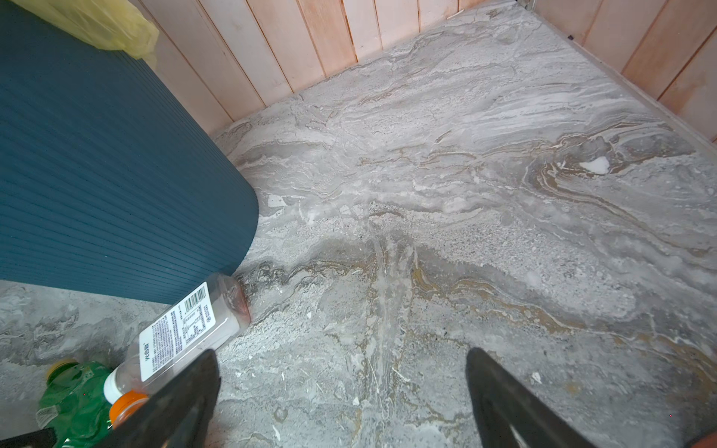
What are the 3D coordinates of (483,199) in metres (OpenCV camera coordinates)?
(0.148, -0.019, 0.260)

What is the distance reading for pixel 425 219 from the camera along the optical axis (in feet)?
0.89

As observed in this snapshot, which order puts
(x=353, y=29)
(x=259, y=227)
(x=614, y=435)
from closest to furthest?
1. (x=614, y=435)
2. (x=259, y=227)
3. (x=353, y=29)

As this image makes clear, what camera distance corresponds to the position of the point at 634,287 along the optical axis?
0.19 m

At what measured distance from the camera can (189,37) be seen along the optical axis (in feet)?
1.35

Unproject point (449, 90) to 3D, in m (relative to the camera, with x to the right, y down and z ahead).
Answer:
(0.148, -0.164, 0.341)

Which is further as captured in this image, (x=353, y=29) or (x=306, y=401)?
(x=353, y=29)

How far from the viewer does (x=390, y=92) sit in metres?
0.38

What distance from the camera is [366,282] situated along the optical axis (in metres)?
0.26

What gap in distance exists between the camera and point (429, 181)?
0.953 feet

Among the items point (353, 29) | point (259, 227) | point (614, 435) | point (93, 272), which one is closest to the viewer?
point (614, 435)

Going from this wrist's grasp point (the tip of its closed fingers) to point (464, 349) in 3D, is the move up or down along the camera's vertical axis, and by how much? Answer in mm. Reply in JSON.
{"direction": "down", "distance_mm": 52}

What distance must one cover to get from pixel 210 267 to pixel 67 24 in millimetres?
217

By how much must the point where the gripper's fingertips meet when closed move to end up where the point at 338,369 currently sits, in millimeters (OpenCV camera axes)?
(-1, 81, 140)

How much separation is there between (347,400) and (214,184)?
0.798ft

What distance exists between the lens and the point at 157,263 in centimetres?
24.6

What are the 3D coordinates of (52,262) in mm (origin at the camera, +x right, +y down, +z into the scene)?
(-222, 31, 192)

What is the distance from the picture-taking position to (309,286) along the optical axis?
28.2 centimetres

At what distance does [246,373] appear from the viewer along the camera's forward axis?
10.34 inches

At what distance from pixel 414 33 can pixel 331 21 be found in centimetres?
15.3

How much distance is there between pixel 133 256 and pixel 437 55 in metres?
0.45

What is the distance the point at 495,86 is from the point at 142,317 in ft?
1.81

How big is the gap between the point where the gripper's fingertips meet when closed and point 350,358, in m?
0.16

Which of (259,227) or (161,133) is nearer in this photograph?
(161,133)

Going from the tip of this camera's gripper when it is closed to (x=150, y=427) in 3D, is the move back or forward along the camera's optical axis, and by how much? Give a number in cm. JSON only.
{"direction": "back", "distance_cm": 3.7}

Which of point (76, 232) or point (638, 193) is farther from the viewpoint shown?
point (638, 193)

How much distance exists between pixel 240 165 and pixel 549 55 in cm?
45.6
